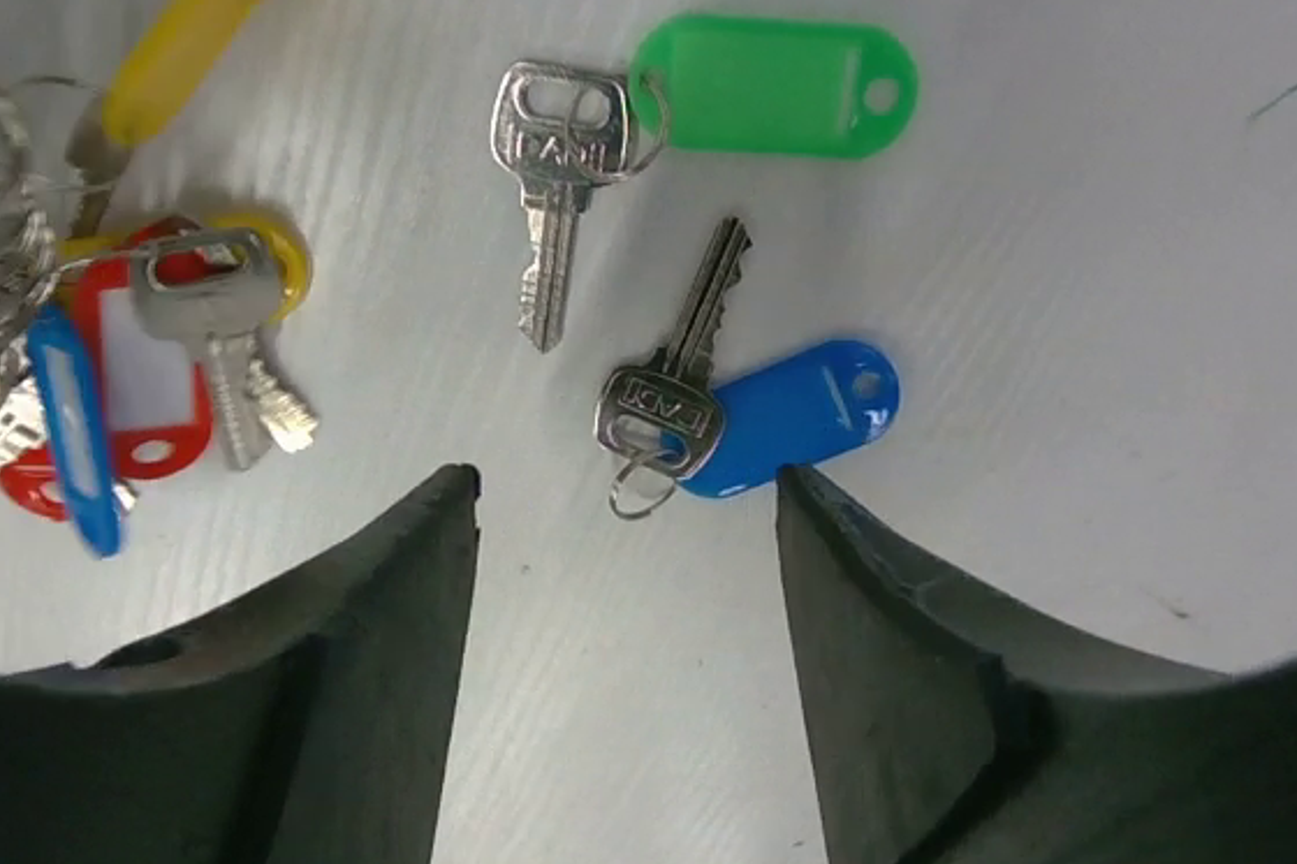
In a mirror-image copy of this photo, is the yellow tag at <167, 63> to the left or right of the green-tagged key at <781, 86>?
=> right
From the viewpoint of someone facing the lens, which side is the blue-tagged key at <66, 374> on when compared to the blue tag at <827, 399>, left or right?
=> right
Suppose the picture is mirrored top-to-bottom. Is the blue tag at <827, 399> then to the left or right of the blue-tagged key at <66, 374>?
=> right
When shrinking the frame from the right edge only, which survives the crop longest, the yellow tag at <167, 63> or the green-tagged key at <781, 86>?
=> the yellow tag
